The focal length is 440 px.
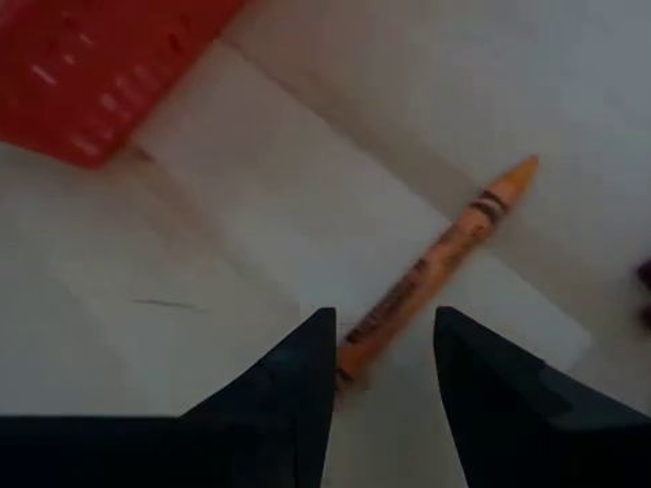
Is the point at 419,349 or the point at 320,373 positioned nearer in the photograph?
the point at 320,373

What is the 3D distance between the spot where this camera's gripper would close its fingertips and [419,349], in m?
0.013

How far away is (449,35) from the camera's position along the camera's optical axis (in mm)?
140

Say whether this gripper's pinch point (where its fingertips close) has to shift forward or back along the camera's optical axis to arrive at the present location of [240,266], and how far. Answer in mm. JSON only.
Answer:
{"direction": "forward", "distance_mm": 22}

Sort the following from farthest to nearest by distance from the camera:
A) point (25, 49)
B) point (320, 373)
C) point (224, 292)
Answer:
point (224, 292) → point (25, 49) → point (320, 373)

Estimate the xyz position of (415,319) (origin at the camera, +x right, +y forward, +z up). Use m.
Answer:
(0.024, 0.116, -0.020)

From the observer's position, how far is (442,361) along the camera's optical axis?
0.102 metres

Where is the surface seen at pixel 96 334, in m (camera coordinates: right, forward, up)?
(-0.067, 0.132, -0.027)

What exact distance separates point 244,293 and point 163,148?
0.059m

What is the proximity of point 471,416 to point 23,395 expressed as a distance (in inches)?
4.96

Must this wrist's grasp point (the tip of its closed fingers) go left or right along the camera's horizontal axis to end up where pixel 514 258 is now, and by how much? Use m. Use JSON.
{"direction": "right", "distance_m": 0.035}

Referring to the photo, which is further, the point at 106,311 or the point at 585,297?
the point at 106,311

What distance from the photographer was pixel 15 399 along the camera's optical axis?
0.131m

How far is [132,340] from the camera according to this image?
0.426 feet

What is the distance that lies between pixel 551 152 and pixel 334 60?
7.5cm

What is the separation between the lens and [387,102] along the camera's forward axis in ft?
0.450

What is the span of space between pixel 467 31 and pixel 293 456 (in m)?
0.136

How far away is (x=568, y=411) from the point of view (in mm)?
56

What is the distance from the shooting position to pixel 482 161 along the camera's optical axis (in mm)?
125

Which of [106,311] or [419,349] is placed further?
[106,311]

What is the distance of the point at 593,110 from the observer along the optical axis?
12.4 centimetres

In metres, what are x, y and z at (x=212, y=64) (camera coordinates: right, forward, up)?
(-0.039, 0.155, 0.063)

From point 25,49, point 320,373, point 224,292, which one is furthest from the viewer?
point 224,292

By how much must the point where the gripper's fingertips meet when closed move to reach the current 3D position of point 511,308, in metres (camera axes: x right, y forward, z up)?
(0.033, 0.004, 0.002)

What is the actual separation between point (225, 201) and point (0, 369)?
8.4cm

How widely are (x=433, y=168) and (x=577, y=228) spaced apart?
0.139ft

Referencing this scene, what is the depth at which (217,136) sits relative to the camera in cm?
14.5
